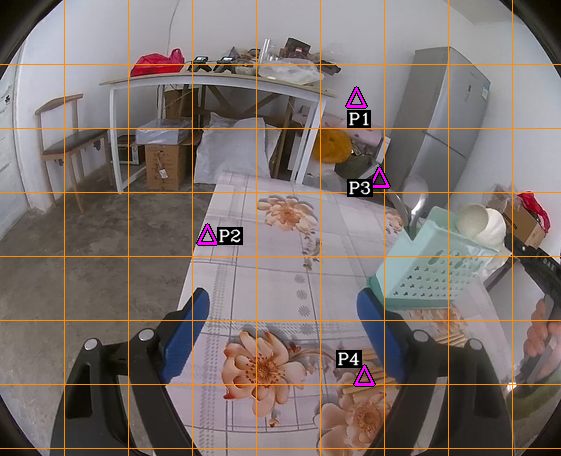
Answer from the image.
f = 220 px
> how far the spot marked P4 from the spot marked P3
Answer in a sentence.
The direct distance between the spot marked P4 and the spot marked P3 works out to 2253 mm.
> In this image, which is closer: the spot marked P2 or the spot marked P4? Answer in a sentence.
Comparing the spot marked P2 and the spot marked P4, the smaller distance from the camera belongs to the spot marked P4.
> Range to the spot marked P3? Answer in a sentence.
In this image, the depth of the spot marked P3 is roughly 2085 mm.
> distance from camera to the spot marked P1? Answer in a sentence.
The z-distance from the camera to the spot marked P1 is 1761 mm.
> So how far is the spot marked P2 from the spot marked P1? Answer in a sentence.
distance from the spot marked P2 to the spot marked P1 is roughly 2183 mm
